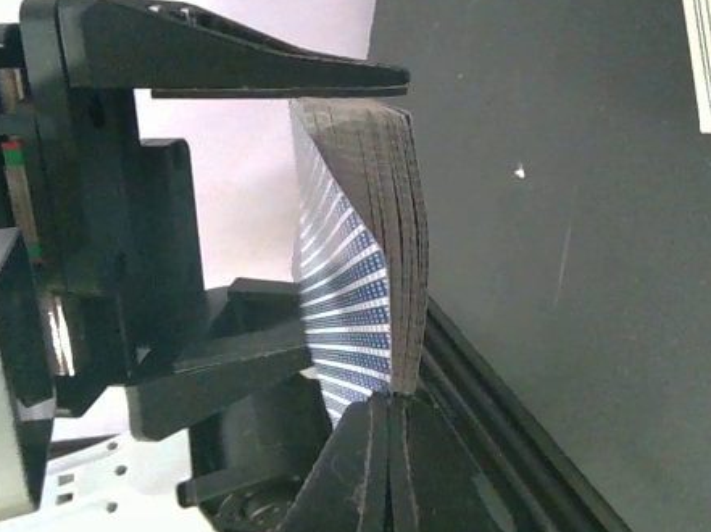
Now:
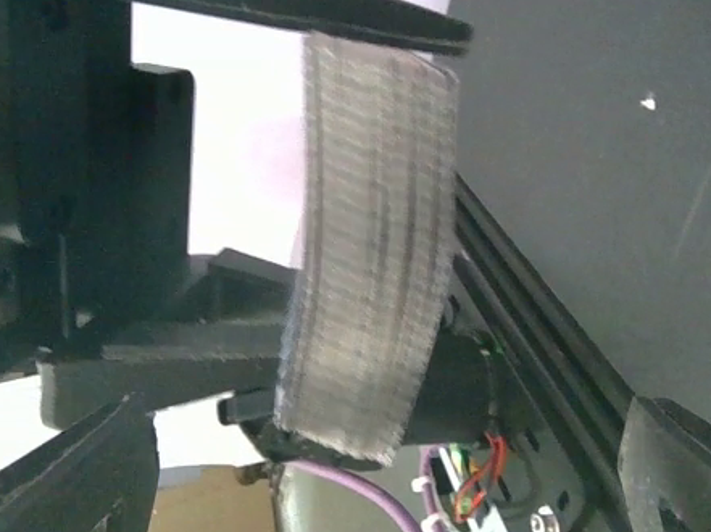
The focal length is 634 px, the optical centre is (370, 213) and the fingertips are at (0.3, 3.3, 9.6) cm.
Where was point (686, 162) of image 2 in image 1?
[553, 218]
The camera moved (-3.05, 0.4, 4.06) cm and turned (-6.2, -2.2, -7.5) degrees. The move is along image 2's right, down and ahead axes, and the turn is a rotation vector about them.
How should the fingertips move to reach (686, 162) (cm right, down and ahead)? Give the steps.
Match in image 1: (553, 218)
Lens distortion: small
Corrected for the turn = (553, 218) rotated by (6.2, 2.2, 7.5) degrees = (582, 175)
Disparity in x = 582 − 686 = -104 px
Pixels from centre = 582 − 370 = 212 px
Depth = (focal length × move right − pixels from centre × move ahead) ÷ disparity = (634 × (-3.05) − 212 × 4.06) ÷ (-104) = (-1933.7 − 860.72) ÷ (-104) = -2794.42 ÷ (-104) = 26.9 cm
Right of the camera = (x − centre x) × depth ÷ focal length = (686 − 370) × 26.9 ÷ 634 = 13.4 cm
Down from the camera = (y − centre y) × depth ÷ focal length = (162 − 213) × 26.9 ÷ 634 = -2.2 cm
From the fingertips = (right, down, depth) − fingertips = (13.4, -2.2, 26.9) − (0.3, 3.3, 9.6) = (13.1, -5.5, 17.3) cm
Between the fingers? no
